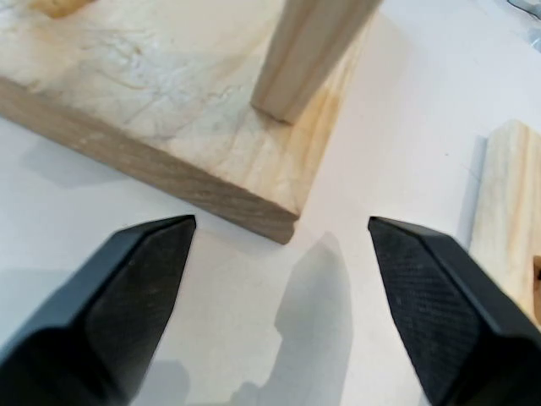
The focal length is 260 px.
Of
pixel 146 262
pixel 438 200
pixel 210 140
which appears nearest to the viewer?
pixel 146 262

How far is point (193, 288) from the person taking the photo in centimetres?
9.4

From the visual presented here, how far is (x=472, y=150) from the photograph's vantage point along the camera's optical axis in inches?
6.53

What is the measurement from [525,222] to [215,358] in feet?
0.52

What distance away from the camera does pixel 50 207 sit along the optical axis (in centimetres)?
9.2

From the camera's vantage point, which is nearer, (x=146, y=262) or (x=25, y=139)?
(x=146, y=262)

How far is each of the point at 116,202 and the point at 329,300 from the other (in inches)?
3.63

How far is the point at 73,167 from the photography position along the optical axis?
100mm

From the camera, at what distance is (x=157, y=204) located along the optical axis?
102 millimetres

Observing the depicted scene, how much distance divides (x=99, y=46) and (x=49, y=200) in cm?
5.7

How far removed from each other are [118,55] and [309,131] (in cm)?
7.5

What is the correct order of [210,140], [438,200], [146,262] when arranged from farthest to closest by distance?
1. [438,200]
2. [210,140]
3. [146,262]

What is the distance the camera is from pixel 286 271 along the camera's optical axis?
106 millimetres

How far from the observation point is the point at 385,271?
9.1 centimetres

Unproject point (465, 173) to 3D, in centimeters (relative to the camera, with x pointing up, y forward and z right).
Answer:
(2.4, 15.5, 11.4)

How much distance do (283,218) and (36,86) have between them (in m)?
0.09

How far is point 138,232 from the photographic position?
2.80 inches

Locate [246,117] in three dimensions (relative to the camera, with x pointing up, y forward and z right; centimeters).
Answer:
(3.7, 9.8, -1.1)

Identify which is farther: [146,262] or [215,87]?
[215,87]

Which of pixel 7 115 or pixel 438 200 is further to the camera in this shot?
pixel 438 200

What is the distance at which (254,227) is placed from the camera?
0.343 feet

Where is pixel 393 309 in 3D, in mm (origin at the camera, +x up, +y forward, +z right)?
(-32, 86, 40)
